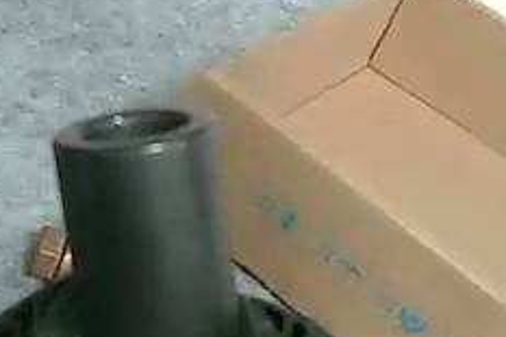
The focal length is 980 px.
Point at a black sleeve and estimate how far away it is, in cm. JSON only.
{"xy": [140, 248], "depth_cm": 10.2}
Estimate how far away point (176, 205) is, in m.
0.102
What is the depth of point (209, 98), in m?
0.285
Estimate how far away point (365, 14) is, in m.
0.373
